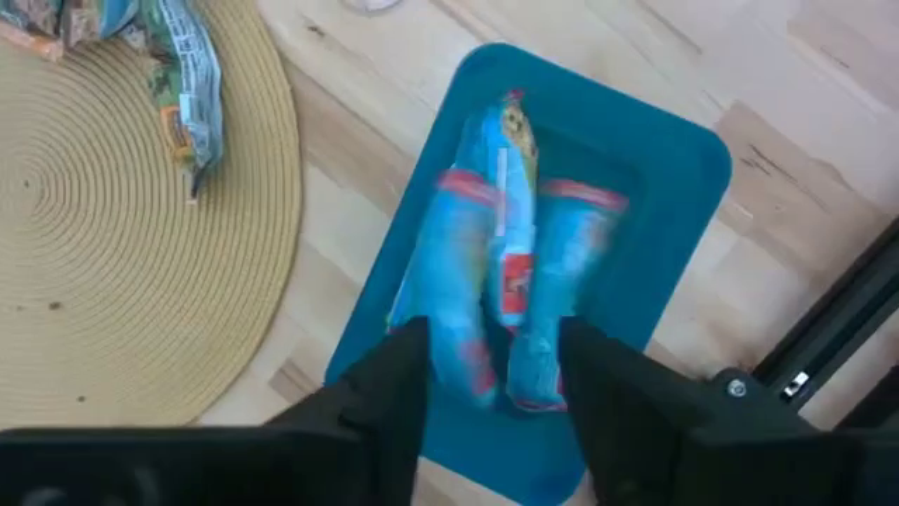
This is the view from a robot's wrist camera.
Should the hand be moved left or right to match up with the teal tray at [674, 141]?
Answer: Right
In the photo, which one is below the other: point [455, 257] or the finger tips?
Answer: The finger tips
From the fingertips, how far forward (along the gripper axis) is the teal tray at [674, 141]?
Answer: Roughly 4.4 in
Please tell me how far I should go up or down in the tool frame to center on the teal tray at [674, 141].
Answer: Up by 1.3 in
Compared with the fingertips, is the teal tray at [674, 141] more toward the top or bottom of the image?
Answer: Top
